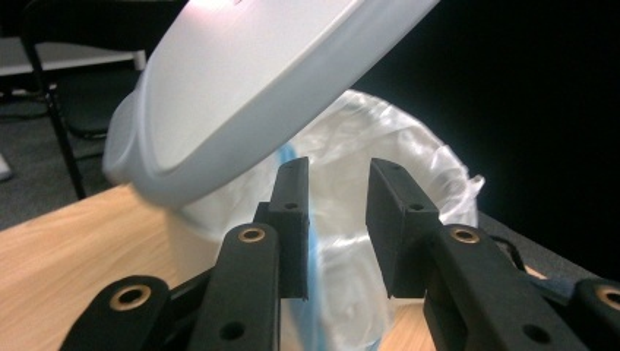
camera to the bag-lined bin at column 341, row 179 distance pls 322 millimetres.
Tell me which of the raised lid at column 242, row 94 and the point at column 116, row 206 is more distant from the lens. The point at column 116, row 206.
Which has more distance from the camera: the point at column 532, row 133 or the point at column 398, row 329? The point at column 532, row 133.
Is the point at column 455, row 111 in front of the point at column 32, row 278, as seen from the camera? No.
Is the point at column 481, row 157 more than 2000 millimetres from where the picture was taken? No.
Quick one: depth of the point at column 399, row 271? 82 millimetres.
